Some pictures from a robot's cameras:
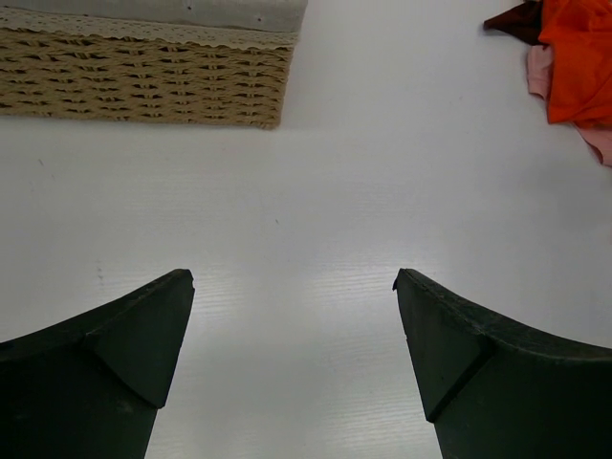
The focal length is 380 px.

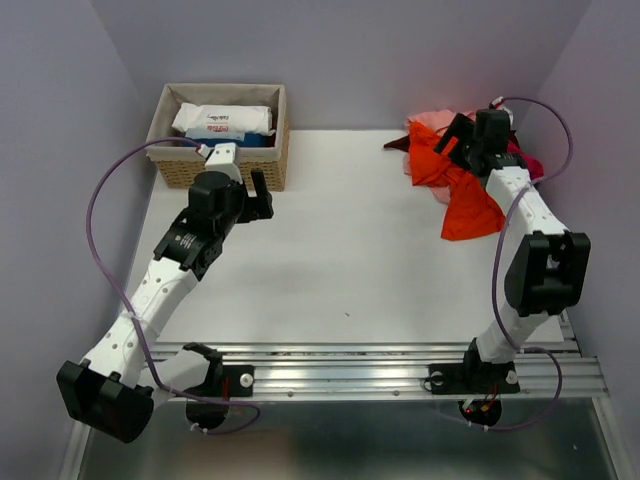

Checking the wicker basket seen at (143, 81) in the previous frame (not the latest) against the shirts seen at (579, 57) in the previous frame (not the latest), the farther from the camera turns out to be the shirts.
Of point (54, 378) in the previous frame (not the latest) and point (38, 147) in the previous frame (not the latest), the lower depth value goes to point (54, 378) in the previous frame (not the latest).
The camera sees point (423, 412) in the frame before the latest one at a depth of 38.9 centimeters.
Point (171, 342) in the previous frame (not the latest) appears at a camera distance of 12.8 centimeters.
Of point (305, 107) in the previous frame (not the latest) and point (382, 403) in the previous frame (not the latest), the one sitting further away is point (305, 107) in the previous frame (not the latest).
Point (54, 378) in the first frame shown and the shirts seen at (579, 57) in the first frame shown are 65.2 centimeters apart.
